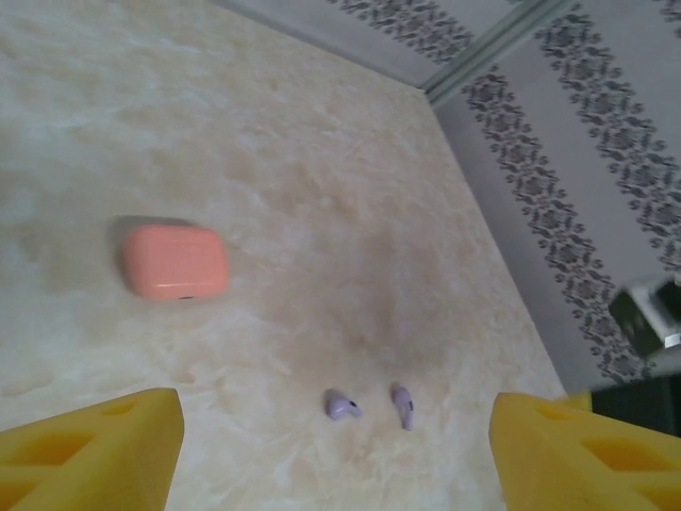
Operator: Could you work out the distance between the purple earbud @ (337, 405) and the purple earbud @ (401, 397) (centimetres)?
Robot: 7.3
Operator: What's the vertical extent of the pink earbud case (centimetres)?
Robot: 2.0
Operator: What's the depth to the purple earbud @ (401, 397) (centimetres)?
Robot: 34.0
